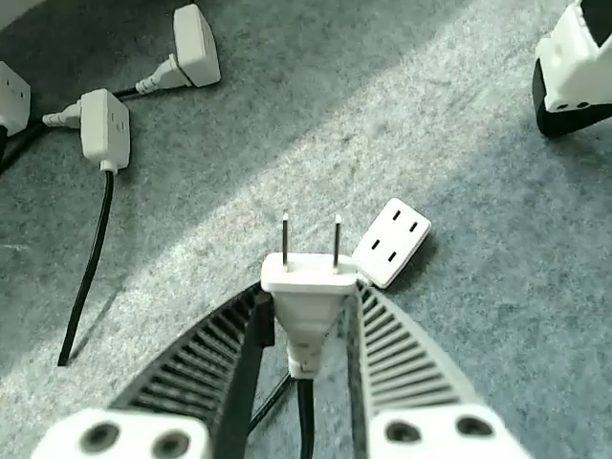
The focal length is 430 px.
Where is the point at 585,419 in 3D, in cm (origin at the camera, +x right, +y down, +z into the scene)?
(15.2, 10.3, 23.5)

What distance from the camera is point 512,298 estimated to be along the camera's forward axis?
25.8cm

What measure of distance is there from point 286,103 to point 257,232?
98 mm

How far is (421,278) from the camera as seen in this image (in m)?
0.267

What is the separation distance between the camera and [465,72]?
305 mm

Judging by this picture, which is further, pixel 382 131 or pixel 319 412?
pixel 382 131

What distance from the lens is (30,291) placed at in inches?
11.34

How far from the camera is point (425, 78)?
0.306 meters

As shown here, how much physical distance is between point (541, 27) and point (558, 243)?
0.161 metres

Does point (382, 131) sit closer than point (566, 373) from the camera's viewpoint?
No

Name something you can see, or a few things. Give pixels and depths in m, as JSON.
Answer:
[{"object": "black lead", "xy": [99, 229], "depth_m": 0.281}, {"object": "white outlet socket block", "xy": [392, 242], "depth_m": 0.254}, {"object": "white two-prong plug", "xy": [304, 275], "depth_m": 0.114}, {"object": "grey carpet", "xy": [478, 172], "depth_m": 0.283}]

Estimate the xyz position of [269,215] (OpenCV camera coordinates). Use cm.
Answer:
(-2.5, -0.9, 28.8)

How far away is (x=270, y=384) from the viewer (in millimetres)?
255

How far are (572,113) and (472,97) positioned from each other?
6.9 cm

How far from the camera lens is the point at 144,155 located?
311mm

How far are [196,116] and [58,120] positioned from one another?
95 mm

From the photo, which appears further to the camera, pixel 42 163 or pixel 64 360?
pixel 42 163

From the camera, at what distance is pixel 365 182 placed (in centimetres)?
28.9
